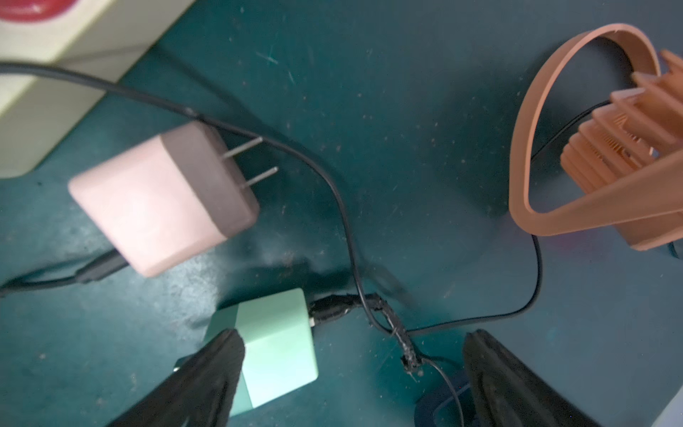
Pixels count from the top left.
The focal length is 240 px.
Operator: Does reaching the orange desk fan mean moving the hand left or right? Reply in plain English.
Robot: Right for the orange desk fan.
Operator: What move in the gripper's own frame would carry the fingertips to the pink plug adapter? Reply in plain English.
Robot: Head 64 millimeters to the left, 54 millimeters up and 12 millimeters forward.
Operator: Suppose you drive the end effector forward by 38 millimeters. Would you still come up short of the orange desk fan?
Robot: yes
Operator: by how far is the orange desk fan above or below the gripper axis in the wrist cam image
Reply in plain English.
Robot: Estimate: 58 millimeters up.
